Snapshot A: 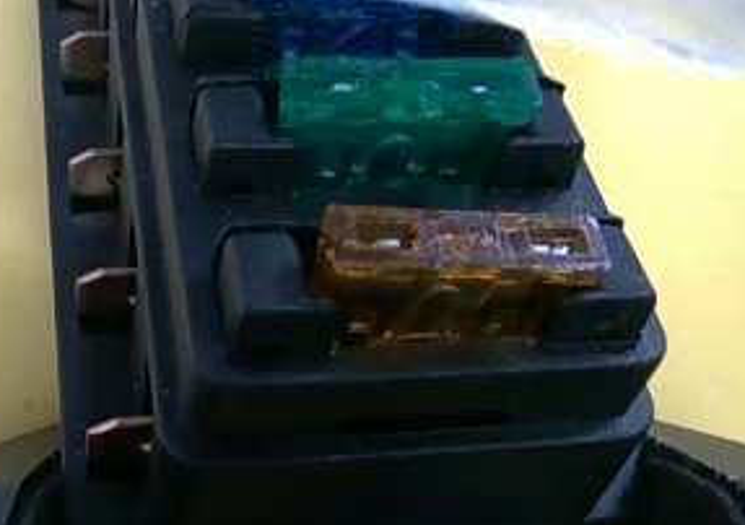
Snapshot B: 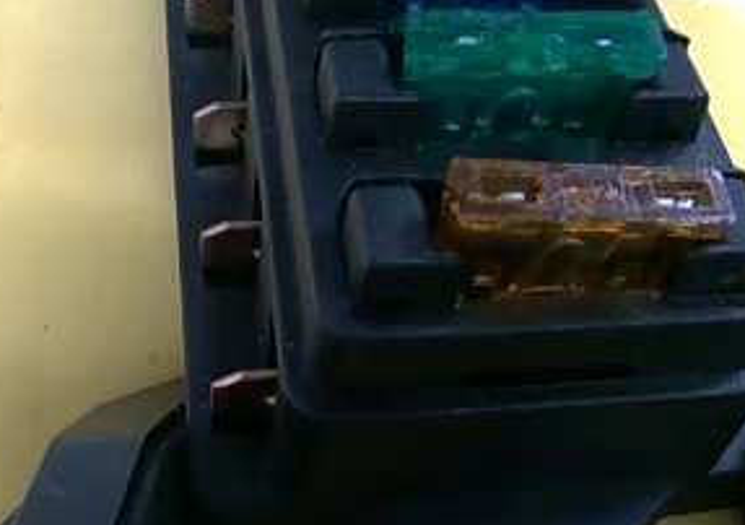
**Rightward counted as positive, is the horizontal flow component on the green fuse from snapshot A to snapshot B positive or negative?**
Positive.

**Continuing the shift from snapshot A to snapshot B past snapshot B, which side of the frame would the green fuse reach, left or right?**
Right.

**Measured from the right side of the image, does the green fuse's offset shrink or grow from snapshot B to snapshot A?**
Grow.

